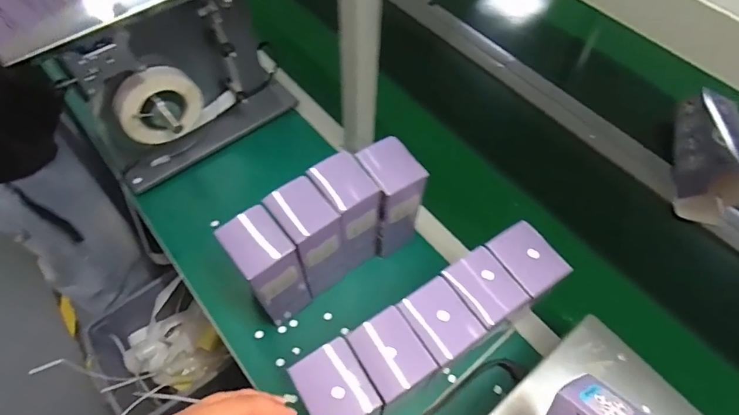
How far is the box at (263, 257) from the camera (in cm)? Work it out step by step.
Opposite edges: (238, 214), (301, 310)
Actual size ≈ 15.7 cm
Apparent size = √((301 - 238)² + (310 - 214)²) = 115 px
Focal length ≈ 440 px
Depth = focal length · actual size / apparent size = 440 · 15.7 / 115 = 60.1 cm
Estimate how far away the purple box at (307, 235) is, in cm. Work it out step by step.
Opposite edges: (286, 183), (339, 281)
Actual size ≈ 16.0 cm
Apparent size = √((339 - 286)² + (281 - 183)²) = 111 px
Depth = focal length · actual size / apparent size = 440 · 16.0 / 111 = 63.4 cm
